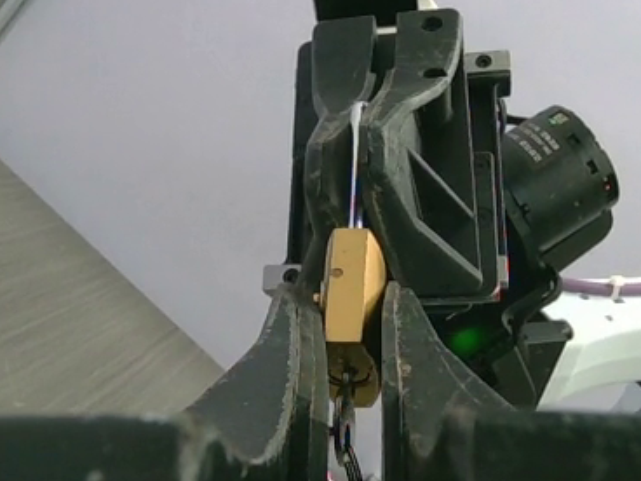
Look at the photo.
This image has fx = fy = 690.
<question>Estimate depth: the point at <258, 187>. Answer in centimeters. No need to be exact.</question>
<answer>84 centimeters</answer>
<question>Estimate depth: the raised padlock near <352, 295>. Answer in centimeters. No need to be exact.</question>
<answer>13 centimeters</answer>
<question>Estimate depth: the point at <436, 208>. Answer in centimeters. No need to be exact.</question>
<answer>20 centimeters</answer>
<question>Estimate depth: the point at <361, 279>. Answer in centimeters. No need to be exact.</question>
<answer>13 centimeters</answer>
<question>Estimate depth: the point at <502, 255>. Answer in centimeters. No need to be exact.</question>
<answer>22 centimeters</answer>
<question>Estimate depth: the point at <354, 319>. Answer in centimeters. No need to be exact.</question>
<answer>13 centimeters</answer>
